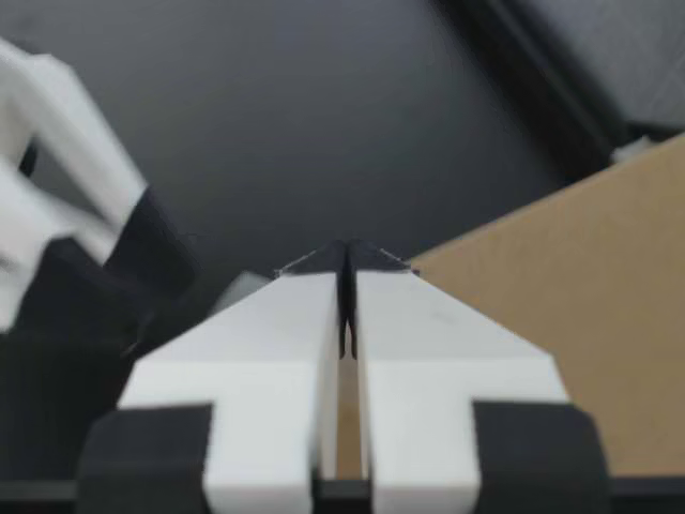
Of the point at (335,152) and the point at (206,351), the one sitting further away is the point at (335,152).
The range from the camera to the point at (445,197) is 34.1 centimeters.
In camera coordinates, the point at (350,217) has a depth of 33.4 centimeters.
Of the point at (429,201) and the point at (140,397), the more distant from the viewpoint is the point at (429,201).
